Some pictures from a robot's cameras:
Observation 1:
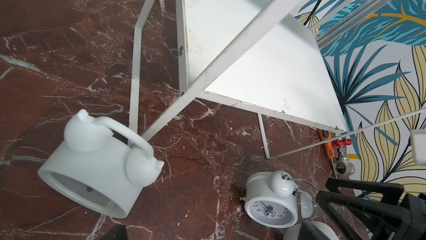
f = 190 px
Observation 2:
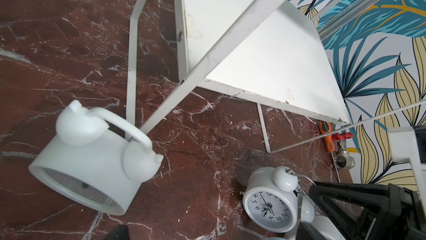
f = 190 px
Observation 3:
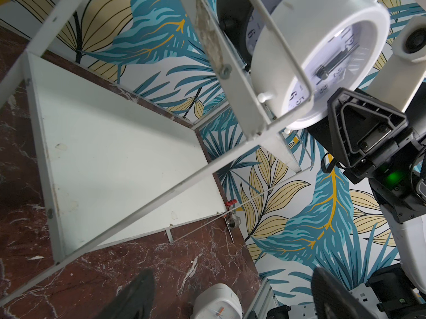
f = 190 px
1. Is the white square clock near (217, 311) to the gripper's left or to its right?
left
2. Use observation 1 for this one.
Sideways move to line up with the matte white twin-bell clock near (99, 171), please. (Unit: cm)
left by 9.1 cm
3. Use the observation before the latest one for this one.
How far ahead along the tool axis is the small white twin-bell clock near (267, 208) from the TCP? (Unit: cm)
15.5 cm
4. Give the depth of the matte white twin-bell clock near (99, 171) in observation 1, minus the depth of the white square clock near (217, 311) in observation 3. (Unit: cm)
-24.3 cm
